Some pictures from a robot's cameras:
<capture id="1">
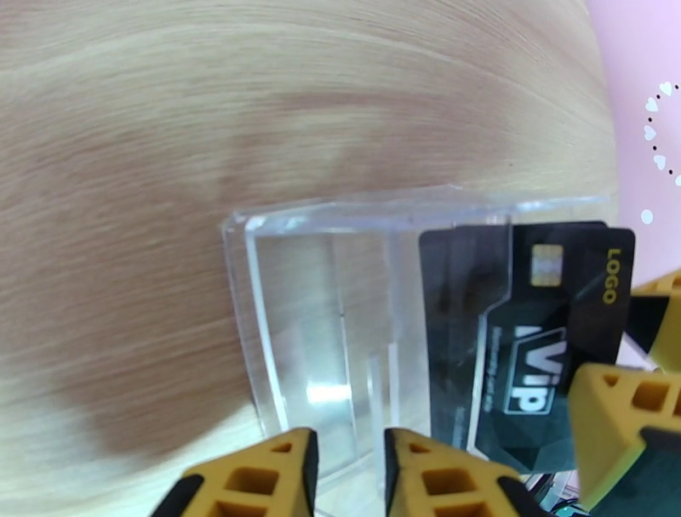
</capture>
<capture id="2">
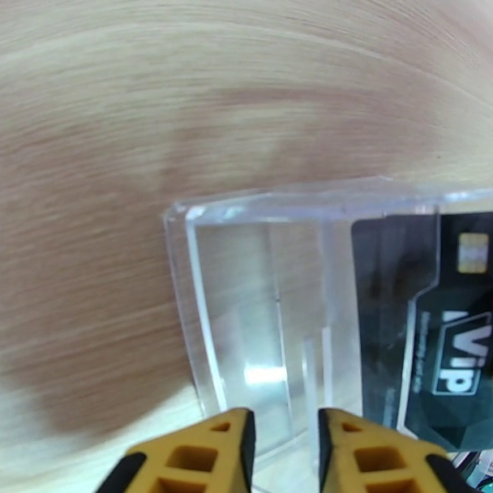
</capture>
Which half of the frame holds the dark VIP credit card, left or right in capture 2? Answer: Right
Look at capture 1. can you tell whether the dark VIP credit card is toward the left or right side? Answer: Right
